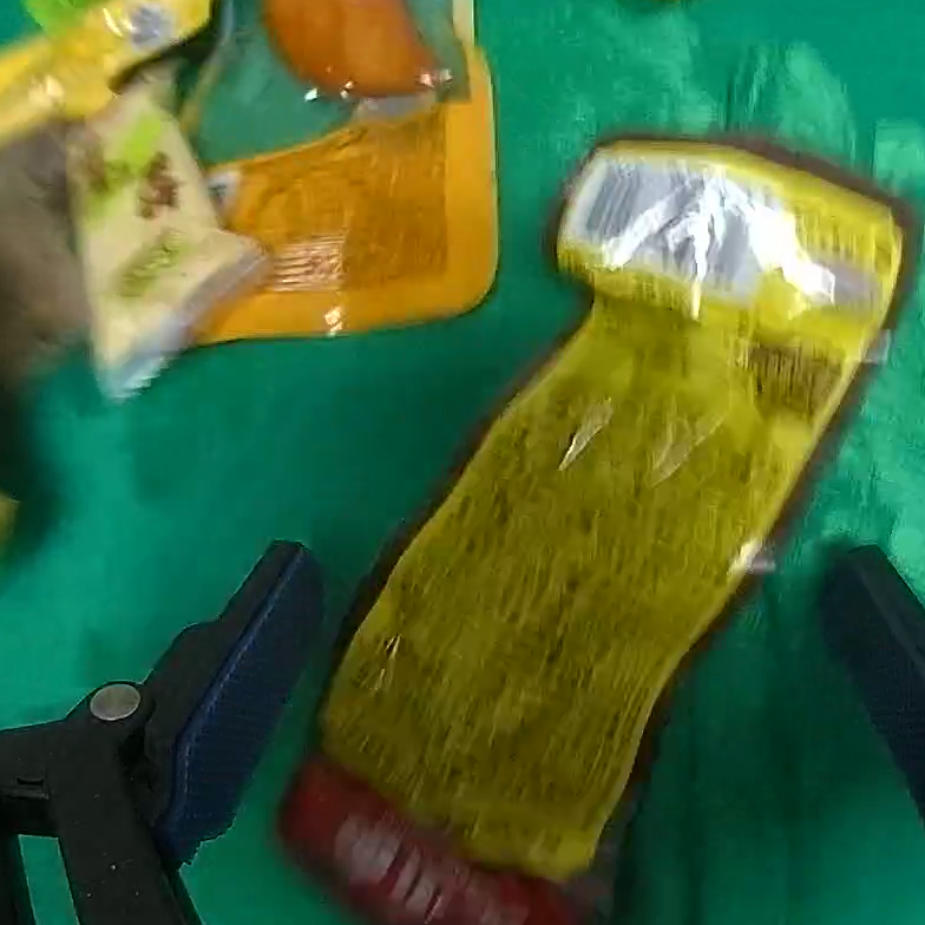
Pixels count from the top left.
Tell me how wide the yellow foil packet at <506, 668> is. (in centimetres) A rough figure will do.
5 centimetres
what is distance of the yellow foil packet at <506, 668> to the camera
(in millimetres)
108 millimetres
